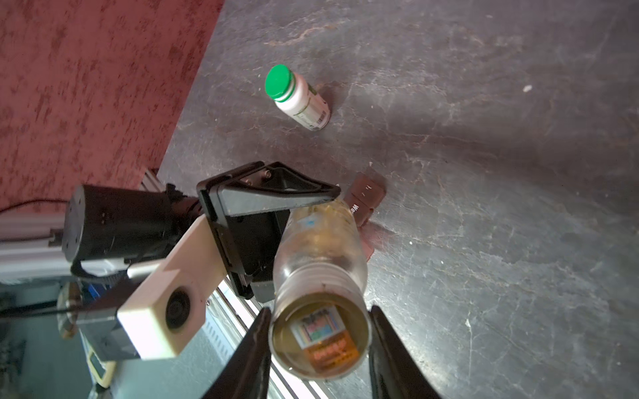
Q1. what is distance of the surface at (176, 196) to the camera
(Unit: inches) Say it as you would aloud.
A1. nine inches

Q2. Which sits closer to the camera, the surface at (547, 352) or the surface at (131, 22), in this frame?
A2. the surface at (547, 352)

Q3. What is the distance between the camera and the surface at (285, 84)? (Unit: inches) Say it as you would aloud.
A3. eleven inches

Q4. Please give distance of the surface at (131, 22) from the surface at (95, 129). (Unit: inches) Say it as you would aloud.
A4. ten inches

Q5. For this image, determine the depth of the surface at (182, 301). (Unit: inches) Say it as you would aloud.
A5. five inches

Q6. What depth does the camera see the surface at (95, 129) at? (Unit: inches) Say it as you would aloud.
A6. twenty-one inches

